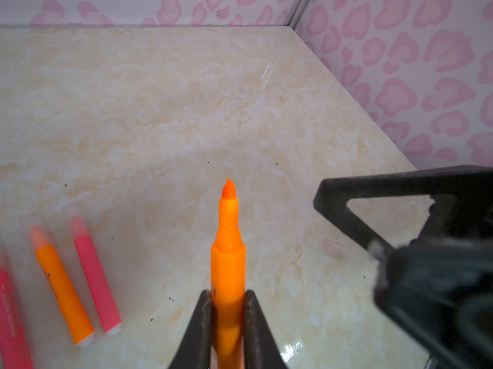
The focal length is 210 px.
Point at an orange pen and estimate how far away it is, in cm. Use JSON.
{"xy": [229, 249], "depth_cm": 7.9}
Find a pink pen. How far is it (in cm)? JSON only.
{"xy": [15, 354], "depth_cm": 17.0}
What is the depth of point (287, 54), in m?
0.559
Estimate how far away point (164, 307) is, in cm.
22.5
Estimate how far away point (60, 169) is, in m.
0.256
